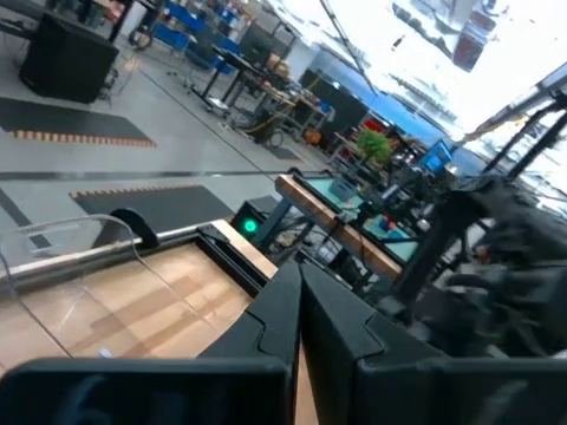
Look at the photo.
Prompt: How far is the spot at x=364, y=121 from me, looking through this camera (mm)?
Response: 4753 mm.

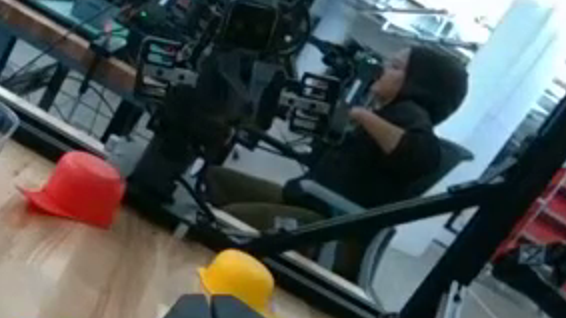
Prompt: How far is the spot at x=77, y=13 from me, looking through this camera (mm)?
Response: 2067 mm.

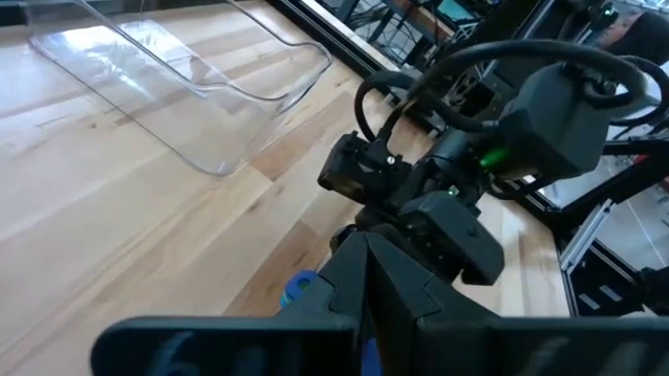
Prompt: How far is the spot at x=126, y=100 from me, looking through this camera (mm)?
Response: 330 mm.

